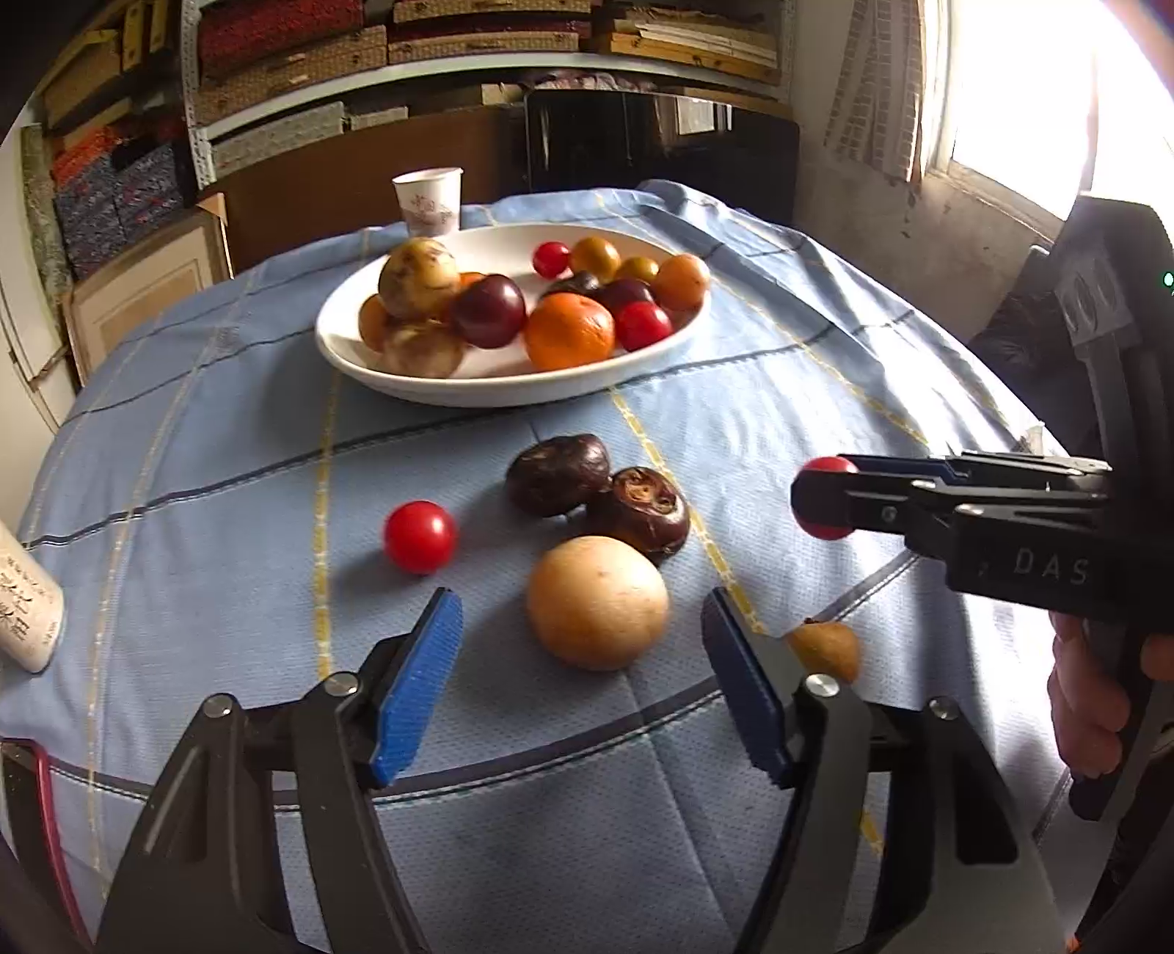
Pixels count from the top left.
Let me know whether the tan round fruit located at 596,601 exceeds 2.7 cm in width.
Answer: Yes
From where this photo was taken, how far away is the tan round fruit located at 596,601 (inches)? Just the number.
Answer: 5.1
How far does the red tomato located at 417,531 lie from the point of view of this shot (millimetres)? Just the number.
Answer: 153
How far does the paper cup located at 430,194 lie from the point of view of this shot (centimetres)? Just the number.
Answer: 36.4
